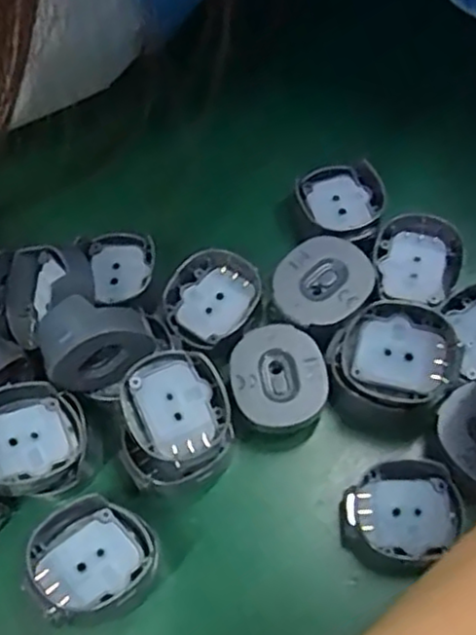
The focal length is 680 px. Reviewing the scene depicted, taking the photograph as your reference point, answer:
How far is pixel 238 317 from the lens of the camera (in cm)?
19.0

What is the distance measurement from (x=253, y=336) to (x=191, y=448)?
0.035 meters

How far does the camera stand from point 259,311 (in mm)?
184

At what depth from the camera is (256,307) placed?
0.186 metres

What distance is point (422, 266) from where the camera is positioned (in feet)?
0.639

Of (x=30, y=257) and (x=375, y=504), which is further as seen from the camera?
(x=30, y=257)

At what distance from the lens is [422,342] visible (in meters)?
0.170

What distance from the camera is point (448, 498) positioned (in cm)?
16.4

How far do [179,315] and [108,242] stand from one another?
0.106ft

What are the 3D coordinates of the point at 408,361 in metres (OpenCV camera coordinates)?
(0.043, 0.011, 0.170)

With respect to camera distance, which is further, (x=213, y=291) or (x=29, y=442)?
(x=213, y=291)

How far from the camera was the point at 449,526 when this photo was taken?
161mm

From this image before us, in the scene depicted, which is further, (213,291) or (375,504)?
(213,291)

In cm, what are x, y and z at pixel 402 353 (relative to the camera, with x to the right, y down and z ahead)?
(4.2, 0.9, 17.1)

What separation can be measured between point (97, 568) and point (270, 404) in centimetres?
5.7

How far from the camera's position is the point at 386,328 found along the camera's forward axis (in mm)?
171

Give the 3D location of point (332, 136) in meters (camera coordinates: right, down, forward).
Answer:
(0.031, -0.058, 0.227)

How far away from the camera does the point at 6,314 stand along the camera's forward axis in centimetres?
19.1

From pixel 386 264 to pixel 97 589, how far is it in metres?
0.117

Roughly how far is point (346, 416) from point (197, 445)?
43 millimetres

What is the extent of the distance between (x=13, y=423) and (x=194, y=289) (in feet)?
0.203
